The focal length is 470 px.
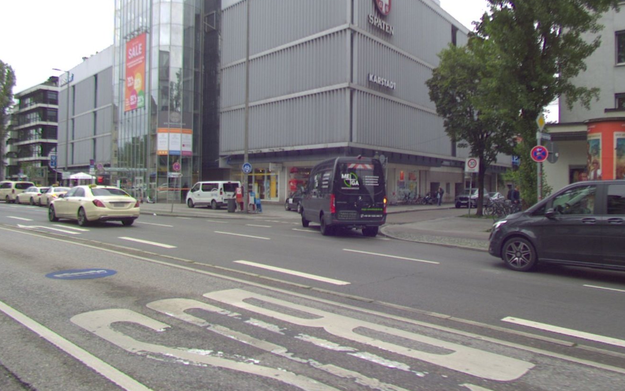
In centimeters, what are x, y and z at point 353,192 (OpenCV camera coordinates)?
(131, -8, 1500)

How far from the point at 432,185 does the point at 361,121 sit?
19626 millimetres

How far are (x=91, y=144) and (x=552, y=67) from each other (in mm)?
70044

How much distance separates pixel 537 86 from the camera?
53.5ft

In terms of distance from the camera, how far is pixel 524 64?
16.8 metres

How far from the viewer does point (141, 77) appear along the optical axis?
44.0 metres

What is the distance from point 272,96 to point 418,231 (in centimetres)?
2217

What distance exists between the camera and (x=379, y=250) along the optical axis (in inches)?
496

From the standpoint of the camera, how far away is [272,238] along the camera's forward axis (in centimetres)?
1591

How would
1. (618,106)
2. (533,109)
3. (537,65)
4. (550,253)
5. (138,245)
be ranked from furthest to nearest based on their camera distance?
(618,106)
(537,65)
(533,109)
(138,245)
(550,253)

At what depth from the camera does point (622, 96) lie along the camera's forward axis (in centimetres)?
2460

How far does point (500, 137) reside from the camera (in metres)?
28.6

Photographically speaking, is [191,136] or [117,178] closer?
[191,136]

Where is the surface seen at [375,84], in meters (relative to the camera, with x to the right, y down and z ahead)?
(4.63, -7.83, 33.81)

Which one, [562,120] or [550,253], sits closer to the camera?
[550,253]

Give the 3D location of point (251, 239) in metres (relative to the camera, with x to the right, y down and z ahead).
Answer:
(-1.95, 1.36, 15.23)

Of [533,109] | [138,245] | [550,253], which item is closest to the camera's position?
[550,253]

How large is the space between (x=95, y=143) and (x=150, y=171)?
3715 cm

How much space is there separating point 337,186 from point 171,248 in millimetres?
5301

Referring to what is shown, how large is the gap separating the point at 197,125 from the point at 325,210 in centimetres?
3003

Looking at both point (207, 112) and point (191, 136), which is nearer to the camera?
point (191, 136)

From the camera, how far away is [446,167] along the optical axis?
47.6 metres

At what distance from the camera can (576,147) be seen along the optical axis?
2290cm
